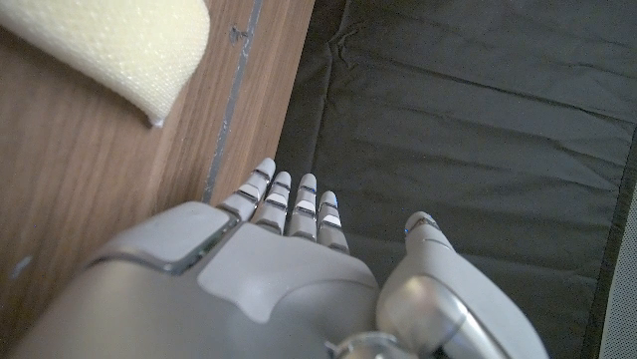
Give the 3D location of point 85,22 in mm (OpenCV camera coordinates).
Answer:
(-85, -55, 79)

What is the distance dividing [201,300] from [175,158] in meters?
0.152

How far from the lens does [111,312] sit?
44 mm

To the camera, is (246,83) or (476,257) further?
(476,257)

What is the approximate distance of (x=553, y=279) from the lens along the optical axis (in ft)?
1.652

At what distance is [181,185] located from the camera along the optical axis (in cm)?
18.5

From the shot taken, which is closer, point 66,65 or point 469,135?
point 66,65

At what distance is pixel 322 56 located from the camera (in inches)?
17.98

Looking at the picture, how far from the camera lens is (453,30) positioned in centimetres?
45.6

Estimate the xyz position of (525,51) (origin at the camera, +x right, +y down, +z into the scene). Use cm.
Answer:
(42.7, -26.5, 46.6)

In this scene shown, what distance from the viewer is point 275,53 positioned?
33.2 cm

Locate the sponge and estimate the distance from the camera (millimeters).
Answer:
(117, 45), 90 millimeters

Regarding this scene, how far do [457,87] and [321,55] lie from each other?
11.41 inches

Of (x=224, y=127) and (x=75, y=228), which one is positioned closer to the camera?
(x=75, y=228)

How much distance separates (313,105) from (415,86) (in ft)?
0.710

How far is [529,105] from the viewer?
1.554 ft

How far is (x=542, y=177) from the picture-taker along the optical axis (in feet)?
1.599

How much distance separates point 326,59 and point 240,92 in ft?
0.890
